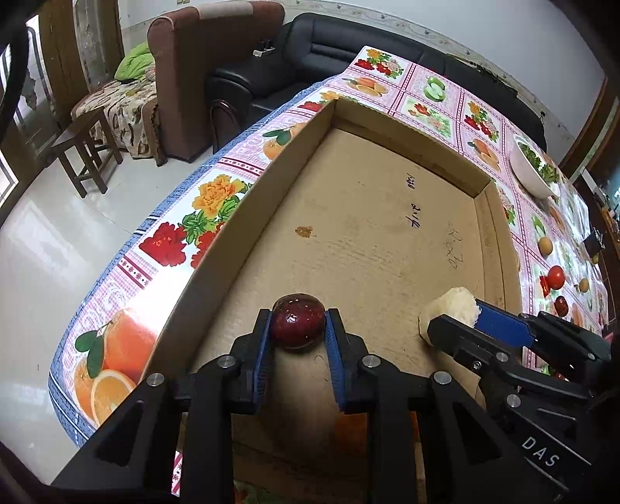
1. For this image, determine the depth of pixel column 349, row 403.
0.064 m.
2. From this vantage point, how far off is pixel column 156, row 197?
1.140 m.
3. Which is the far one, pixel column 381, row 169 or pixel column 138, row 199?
Pixel column 138, row 199.
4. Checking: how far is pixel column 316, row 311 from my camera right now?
0.111 m.
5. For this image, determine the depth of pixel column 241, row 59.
0.988 m.
